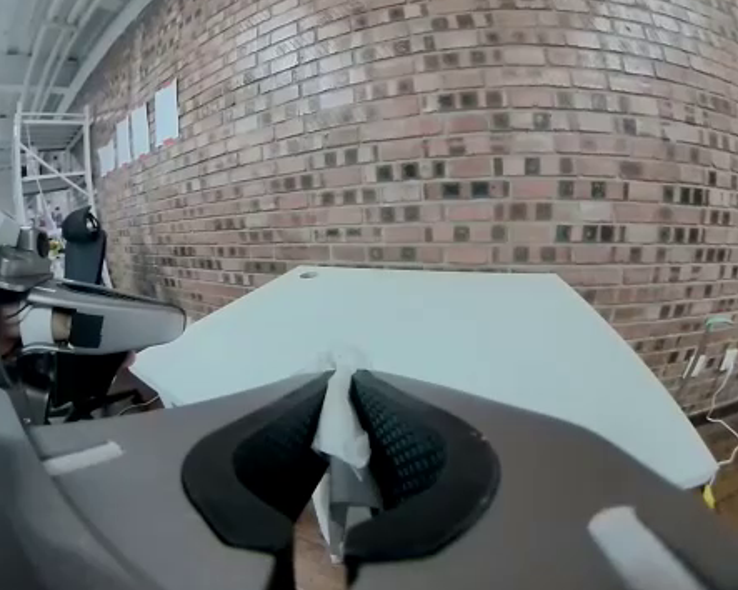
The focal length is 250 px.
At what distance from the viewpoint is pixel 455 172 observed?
0.613 meters

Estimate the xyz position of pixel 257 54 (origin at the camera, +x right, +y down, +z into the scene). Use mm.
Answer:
(-392, -848, 591)

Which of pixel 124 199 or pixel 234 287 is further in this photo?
pixel 124 199

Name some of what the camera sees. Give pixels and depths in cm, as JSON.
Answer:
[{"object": "pale grey table", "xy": [477, 329], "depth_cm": 42.8}]

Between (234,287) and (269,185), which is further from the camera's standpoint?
(234,287)

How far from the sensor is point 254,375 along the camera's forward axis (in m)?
0.339

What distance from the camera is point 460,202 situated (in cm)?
64.2

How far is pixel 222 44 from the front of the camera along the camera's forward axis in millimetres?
594

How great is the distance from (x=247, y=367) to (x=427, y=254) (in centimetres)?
56.2

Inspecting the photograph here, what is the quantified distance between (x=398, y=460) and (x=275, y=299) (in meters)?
0.566

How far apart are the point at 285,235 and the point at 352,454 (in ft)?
2.794

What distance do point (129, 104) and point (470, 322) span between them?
79.84 inches

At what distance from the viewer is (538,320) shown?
0.426 meters

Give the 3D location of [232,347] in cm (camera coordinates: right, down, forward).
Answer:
(-23.3, 9.7, 40.2)

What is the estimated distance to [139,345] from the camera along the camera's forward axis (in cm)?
12.4

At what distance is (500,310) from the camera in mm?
479

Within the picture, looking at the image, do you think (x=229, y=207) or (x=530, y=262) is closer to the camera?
(x=530, y=262)

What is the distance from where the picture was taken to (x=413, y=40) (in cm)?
48.2
